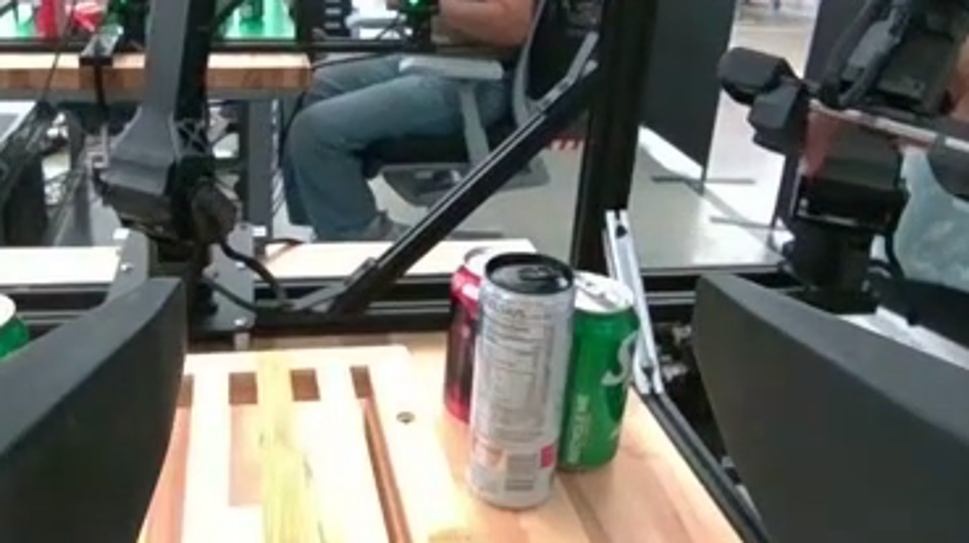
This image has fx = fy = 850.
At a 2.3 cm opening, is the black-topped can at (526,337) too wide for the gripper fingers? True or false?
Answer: true
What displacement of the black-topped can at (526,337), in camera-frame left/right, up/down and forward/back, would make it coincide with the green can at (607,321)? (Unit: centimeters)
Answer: 6.0 to the right, 0.2 up, 4.2 forward
